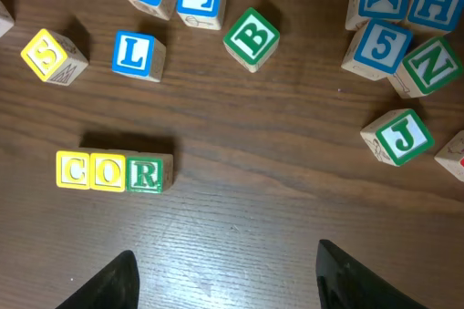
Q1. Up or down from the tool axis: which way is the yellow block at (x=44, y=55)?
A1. Up.

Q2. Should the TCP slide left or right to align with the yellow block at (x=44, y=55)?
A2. Left.

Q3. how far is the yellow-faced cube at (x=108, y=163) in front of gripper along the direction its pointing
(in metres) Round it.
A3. About 0.14 m.

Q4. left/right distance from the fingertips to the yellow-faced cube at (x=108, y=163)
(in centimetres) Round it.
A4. 9 cm to the left.

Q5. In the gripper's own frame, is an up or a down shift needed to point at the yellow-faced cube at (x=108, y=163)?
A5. Down.

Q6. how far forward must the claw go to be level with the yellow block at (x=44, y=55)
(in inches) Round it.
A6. About 7 in.

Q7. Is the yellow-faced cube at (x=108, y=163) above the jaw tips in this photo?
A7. Yes.

